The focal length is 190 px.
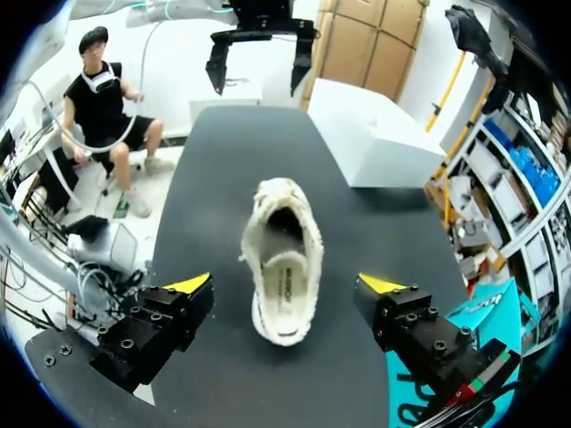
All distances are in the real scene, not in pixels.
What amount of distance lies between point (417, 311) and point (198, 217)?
1.087 ft

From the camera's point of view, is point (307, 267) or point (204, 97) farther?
point (204, 97)

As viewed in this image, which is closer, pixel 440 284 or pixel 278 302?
pixel 278 302

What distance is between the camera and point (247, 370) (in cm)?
19.0

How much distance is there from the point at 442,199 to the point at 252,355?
2275 millimetres

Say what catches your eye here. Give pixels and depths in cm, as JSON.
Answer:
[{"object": "shoe", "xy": [283, 268], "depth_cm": 25.2}]

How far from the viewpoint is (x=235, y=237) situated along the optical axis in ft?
1.00

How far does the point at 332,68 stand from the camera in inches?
40.59

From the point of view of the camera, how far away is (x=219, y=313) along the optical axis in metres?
0.23

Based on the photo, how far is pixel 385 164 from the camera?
0.37 metres

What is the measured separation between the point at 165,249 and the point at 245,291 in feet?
0.49

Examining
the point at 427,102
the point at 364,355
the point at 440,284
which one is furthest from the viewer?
the point at 427,102

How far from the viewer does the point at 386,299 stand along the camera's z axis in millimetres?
74

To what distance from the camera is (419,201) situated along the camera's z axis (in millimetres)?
444

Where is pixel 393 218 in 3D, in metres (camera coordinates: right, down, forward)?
(0.242, 0.011, 0.388)

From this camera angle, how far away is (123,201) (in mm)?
1113

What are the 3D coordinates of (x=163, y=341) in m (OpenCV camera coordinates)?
(-0.044, 0.047, 0.048)

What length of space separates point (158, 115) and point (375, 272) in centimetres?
183.9
